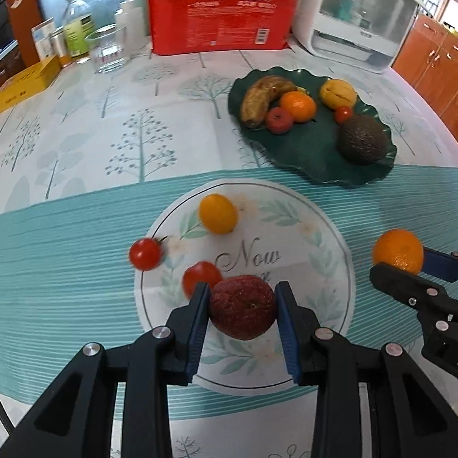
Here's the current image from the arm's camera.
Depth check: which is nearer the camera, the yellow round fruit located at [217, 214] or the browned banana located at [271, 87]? The yellow round fruit is nearer the lens.
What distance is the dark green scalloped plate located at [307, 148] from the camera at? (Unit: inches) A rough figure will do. I'd estimate 10 inches.
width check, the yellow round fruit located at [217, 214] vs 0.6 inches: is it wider yes
